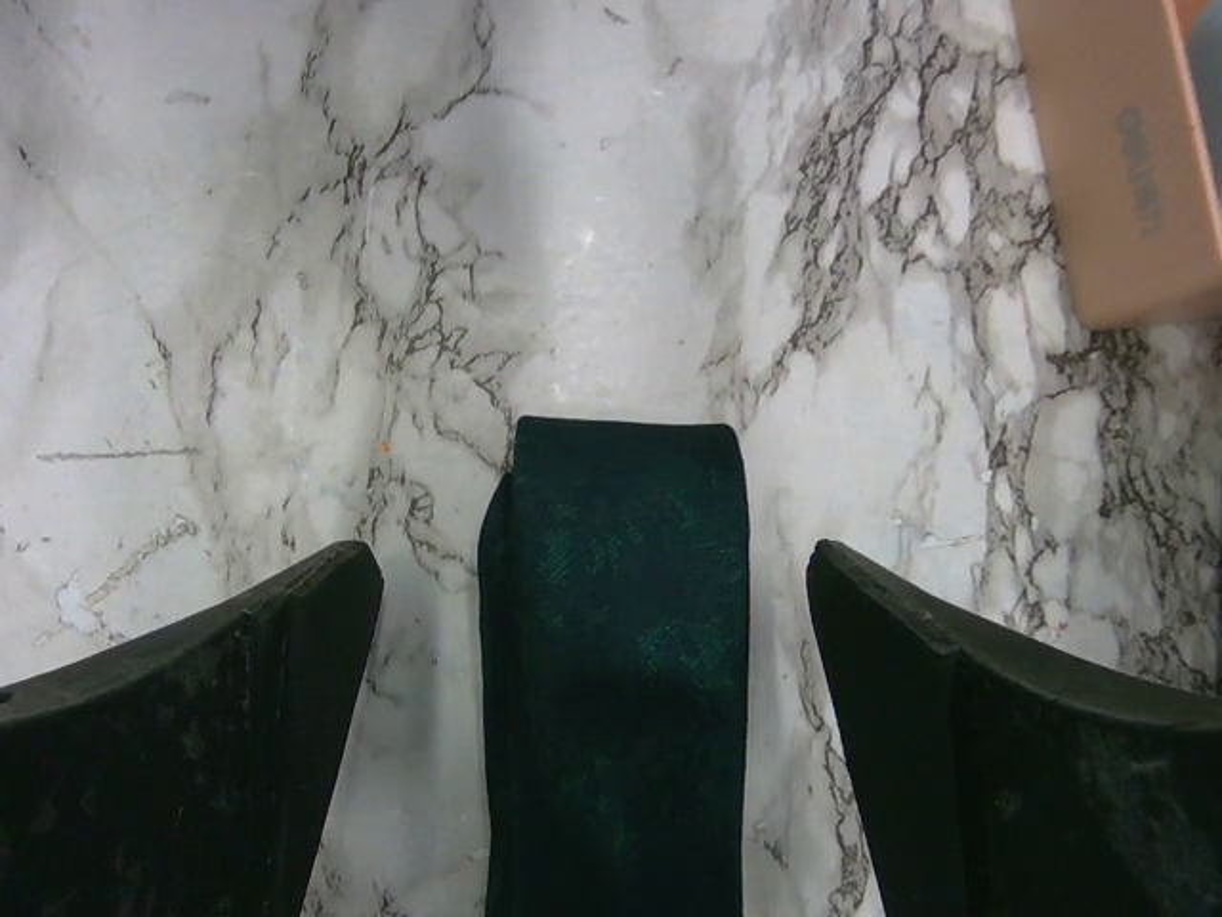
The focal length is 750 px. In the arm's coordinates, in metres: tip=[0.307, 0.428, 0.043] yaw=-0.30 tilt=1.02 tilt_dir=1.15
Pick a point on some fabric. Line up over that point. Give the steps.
Fabric: at (613, 539)
Where the gripper would land: (587, 562)
Error right in the image ≈ 0.001 m
Error up in the image ≈ 0.003 m
Image right, in the arm's axes = (cos(yaw), sin(yaw)) = (cos(-0.30), sin(-0.30)) = (0.955, -0.296)
Image up, in the arm's axes = (-sin(yaw), cos(yaw)) = (0.296, 0.955)
Move = error right × image right + error up × image up = 0.001 × (0.955, -0.296) + 0.003 × (0.296, 0.955) = (0.002, 0.003) m
Goal = tip + move = (0.307, 0.428) + (0.002, 0.003) = (0.309, 0.431) m
Length of the move = √(0.002² + 0.003²) = 0.004 m
Lined up to begin with (within 0.02 m)? 0.004 < 0.02, so yes
